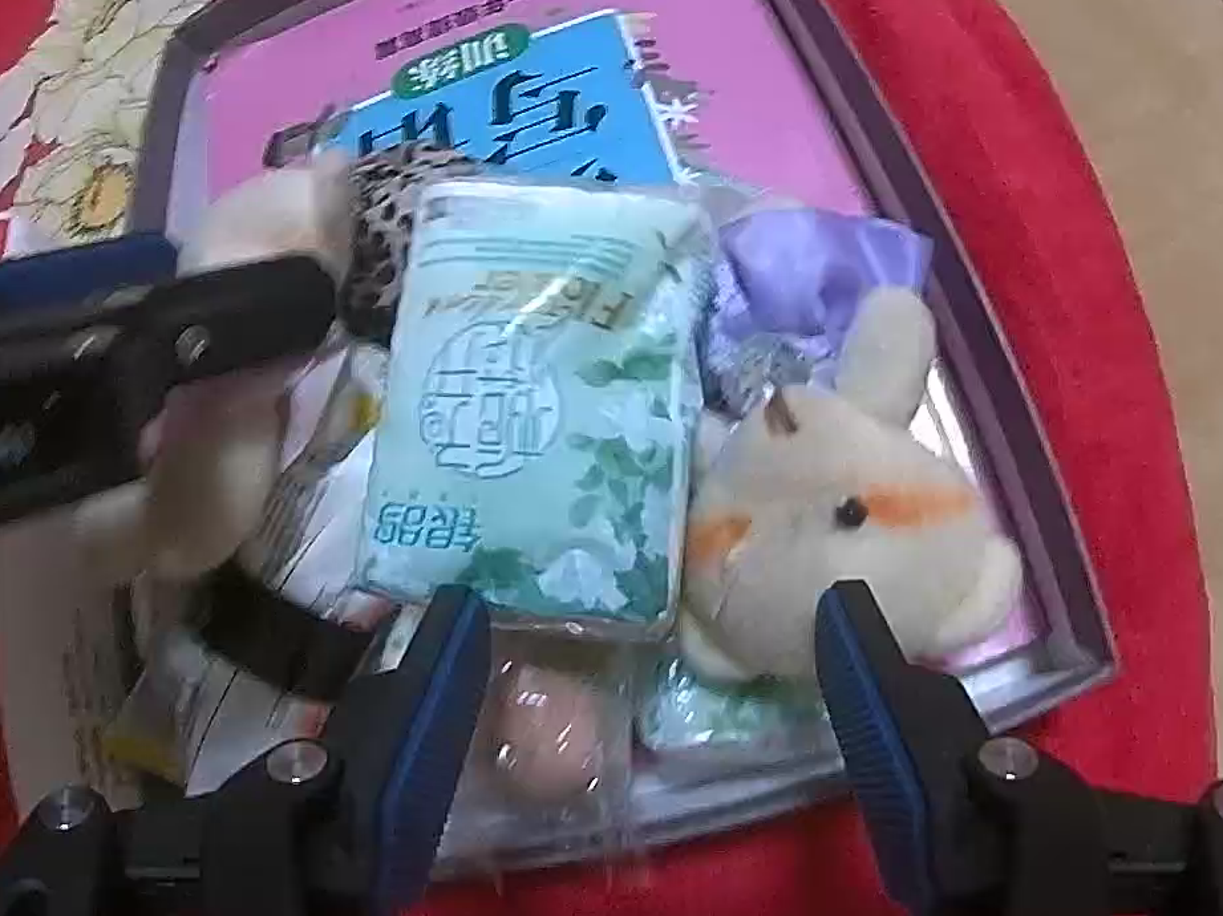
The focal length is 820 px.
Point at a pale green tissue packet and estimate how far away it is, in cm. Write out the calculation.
Location: (537, 425)
Edge pixels: (513, 620), (565, 185)
Apparent size = √((565 − 513)² + (620 − 185)²) = 438 px
True size ≈ 7.3 cm
Distance from the camera = focal length × true size / apparent size = 820 × 7.3 / 438 = 13.7 cm
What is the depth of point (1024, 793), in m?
0.069
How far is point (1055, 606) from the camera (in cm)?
15.6
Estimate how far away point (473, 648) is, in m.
0.107
